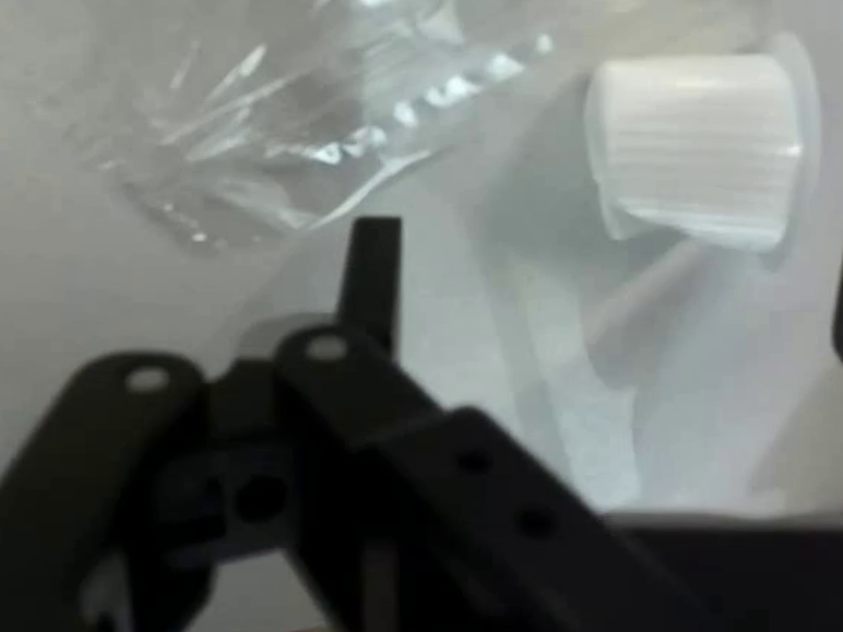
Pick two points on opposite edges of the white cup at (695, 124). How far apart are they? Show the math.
Real size: about 2.6 cm
Endpoints: (693, 57), (700, 239)
Size in the image = sqrt((700 - 693)^2 + (239 - 57)^2) = 182 px
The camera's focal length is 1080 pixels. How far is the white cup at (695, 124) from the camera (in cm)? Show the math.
Distance from the camera = focal length * real size / size in the image = 1080 * 2.6 / 182 = 15.4 cm
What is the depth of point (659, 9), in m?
0.160
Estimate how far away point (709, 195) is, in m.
0.149
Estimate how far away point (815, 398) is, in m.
0.233
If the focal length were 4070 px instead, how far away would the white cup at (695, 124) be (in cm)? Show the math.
Distance from the camera = focal length * real size / size in the image = 4070 * 2.6 / 182 = 58.1 cm
